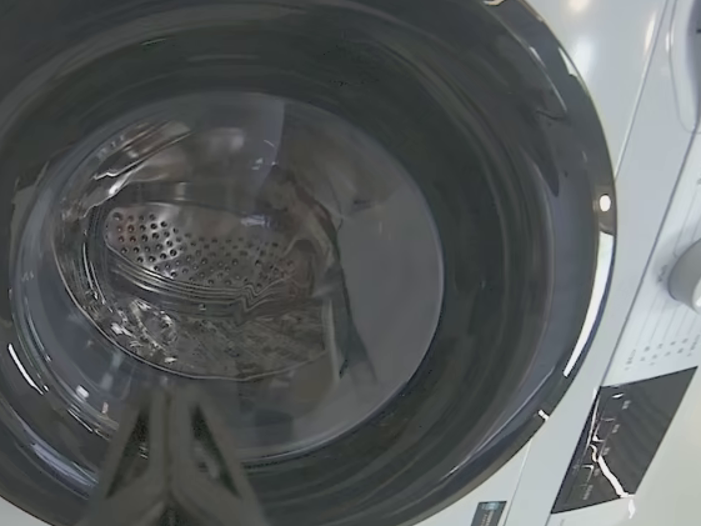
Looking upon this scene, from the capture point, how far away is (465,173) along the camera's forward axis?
38.9 centimetres

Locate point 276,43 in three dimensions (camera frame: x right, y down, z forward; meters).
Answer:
(-0.040, -0.118, 0.337)

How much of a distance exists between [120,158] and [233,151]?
7.3 centimetres

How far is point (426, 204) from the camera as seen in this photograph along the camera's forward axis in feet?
1.332

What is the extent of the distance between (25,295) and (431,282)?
0.927 ft

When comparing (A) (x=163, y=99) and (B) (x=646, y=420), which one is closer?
(A) (x=163, y=99)

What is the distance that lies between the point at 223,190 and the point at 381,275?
0.409 feet

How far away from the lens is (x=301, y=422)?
499mm

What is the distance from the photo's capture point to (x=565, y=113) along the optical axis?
1.225 feet

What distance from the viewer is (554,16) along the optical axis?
1.219 feet

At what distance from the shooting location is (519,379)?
18.00 inches

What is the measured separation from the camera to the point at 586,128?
1.254ft

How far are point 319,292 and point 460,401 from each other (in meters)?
0.127

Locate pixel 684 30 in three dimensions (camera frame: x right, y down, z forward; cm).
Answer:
(17.4, -12.4, 39.3)

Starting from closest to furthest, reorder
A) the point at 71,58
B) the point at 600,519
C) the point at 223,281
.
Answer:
the point at 71,58 → the point at 223,281 → the point at 600,519

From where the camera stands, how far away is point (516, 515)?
622 millimetres

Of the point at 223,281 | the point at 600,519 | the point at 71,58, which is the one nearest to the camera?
the point at 71,58

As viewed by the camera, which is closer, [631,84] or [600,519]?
[631,84]

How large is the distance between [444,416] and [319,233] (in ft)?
0.540

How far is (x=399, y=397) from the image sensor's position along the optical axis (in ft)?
1.575

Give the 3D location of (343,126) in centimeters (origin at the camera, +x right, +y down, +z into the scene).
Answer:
(-0.6, -8.0, 38.0)

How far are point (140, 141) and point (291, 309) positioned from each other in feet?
0.575
